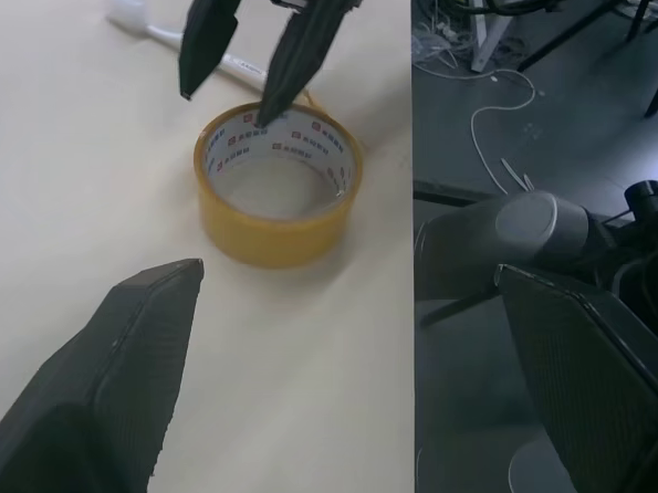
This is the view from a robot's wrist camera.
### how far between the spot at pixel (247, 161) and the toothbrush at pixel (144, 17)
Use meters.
About 0.156 m.

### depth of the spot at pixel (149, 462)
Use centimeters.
About 7.0 cm.

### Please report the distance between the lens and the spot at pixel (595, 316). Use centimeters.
About 7.2 cm.

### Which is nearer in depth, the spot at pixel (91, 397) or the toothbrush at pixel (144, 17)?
The spot at pixel (91, 397).

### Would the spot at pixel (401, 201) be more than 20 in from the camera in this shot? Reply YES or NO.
NO.

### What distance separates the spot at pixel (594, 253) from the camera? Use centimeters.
About 40.6 cm.

